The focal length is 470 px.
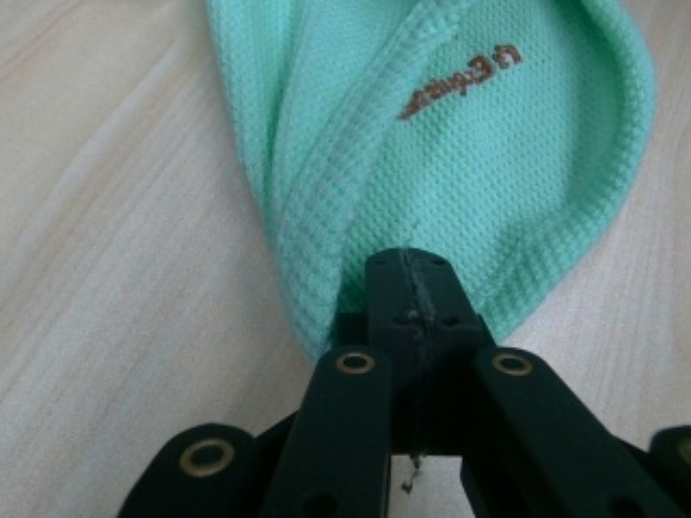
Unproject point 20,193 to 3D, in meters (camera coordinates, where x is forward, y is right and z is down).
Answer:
(0.114, -0.077, -0.016)

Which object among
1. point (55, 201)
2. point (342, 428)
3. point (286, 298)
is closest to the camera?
point (342, 428)

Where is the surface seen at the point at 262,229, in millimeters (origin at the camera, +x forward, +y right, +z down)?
(117, -20, -7)

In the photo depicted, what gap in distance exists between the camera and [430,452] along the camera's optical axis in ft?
0.247

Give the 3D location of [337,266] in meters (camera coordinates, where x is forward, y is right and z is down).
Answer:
(0.087, -0.001, 0.001)

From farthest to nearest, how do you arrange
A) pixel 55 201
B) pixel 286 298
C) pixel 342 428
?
pixel 55 201, pixel 286 298, pixel 342 428

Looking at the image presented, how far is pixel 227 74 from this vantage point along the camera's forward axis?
103 millimetres

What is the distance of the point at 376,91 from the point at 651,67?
8.3 cm

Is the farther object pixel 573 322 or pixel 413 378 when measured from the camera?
pixel 573 322

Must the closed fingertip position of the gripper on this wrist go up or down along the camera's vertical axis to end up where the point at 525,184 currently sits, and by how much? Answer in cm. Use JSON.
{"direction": "up", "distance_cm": 2.8}

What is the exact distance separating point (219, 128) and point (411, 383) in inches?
3.37

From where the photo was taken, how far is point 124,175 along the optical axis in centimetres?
11.8

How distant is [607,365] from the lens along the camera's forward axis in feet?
0.379

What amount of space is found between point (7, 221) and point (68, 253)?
0.016 meters

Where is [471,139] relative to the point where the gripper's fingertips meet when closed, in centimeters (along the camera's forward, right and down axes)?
(0.9, 1.9, -3.9)

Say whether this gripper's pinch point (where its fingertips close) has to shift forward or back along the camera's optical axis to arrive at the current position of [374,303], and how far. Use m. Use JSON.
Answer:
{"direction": "back", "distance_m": 0.032}

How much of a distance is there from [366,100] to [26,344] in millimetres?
91

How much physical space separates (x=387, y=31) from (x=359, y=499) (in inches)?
4.23

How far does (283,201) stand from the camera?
0.094m

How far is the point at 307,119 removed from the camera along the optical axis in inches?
3.92

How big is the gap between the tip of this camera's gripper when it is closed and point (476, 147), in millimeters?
42

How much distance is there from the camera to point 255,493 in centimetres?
5.4

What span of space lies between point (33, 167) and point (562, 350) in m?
0.138

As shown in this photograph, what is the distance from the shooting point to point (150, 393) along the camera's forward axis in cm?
10.3

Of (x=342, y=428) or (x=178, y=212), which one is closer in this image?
(x=342, y=428)

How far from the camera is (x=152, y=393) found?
10.4 centimetres
